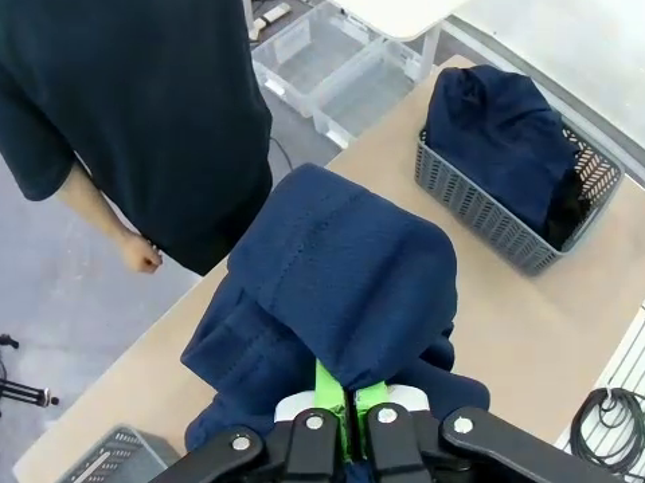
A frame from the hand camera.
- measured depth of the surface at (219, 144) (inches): 32.5
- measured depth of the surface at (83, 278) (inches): 67.7
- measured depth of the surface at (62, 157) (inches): 26.9
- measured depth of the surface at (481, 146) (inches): 28.9
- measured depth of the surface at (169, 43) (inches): 23.6
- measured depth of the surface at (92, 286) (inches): 67.1
